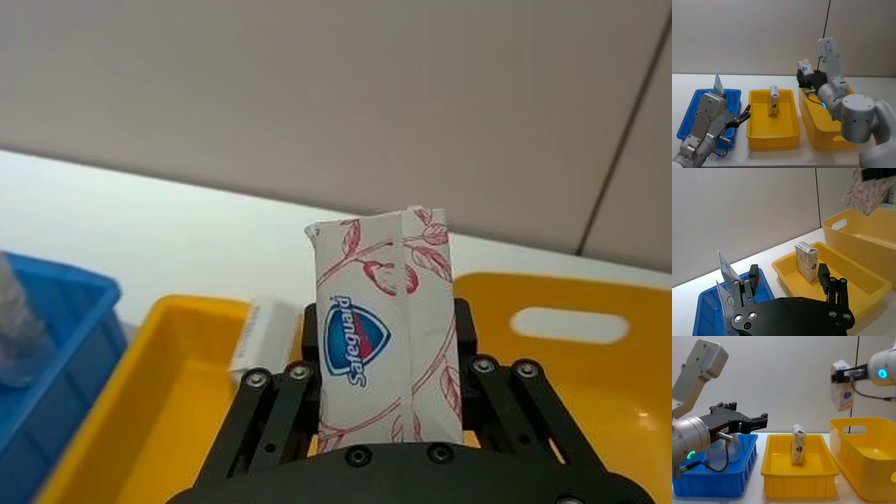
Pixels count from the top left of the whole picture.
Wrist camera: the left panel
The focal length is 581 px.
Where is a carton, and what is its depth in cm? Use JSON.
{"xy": [378, 312], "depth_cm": 15.0}
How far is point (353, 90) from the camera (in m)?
0.519
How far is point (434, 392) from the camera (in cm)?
14.8
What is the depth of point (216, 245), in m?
0.572
